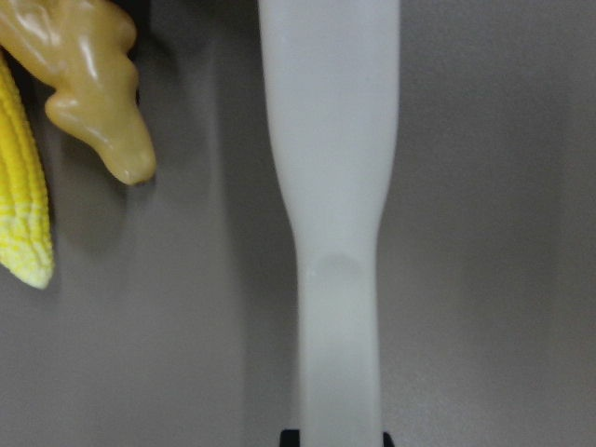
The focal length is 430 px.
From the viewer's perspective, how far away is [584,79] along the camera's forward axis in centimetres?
20.2

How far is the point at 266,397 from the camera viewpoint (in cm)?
23.0

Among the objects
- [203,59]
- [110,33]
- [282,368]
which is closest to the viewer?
[110,33]

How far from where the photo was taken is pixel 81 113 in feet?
0.611

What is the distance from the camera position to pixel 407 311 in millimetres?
222

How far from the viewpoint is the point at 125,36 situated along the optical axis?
0.191 metres

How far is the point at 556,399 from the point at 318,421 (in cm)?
17.6

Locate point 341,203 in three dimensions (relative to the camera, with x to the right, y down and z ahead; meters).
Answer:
(0.012, -0.005, 0.115)

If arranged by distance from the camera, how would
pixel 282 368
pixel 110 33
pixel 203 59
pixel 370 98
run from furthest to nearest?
pixel 282 368 → pixel 203 59 → pixel 110 33 → pixel 370 98

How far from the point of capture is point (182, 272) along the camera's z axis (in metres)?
0.222

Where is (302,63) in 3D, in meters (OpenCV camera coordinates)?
(0.001, -0.041, 0.113)

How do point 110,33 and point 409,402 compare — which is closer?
point 110,33

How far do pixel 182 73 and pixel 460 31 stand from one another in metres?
0.133

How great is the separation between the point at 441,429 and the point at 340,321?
0.157 m

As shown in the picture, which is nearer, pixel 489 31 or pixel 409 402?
pixel 489 31

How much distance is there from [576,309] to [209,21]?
0.232 m

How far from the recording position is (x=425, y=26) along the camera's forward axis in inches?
7.87

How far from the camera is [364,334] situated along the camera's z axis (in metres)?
0.118

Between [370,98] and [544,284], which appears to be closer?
[370,98]

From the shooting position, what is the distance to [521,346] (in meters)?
0.224

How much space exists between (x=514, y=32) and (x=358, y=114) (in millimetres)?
135

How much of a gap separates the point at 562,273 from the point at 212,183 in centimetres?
18.2

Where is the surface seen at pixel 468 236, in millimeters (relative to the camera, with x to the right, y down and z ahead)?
(86, 7, 216)
